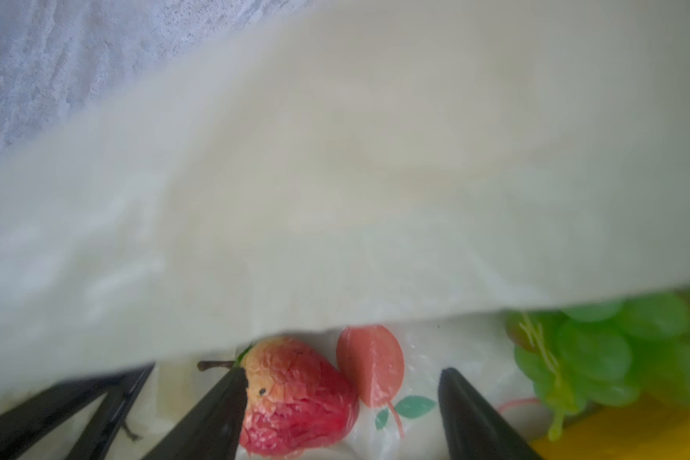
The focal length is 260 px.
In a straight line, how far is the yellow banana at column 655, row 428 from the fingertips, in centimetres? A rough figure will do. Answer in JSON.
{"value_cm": 13}
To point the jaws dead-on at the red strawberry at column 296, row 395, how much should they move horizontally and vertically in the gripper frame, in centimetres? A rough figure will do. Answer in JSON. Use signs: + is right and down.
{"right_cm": -2, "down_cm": 3}
